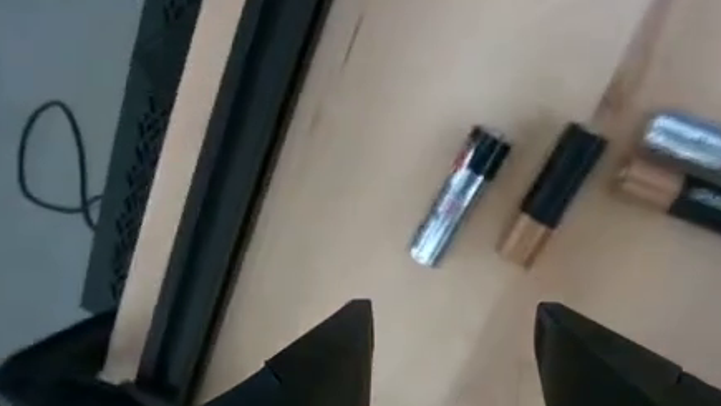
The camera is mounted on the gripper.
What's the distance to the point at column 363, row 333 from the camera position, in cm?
9.0 cm

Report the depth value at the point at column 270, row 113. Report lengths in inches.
7.3 in

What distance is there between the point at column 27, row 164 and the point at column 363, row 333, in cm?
145.8 cm

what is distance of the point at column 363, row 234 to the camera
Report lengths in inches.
7.7 in

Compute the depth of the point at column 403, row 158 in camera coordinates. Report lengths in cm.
18.6 cm

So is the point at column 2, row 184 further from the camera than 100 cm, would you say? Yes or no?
yes

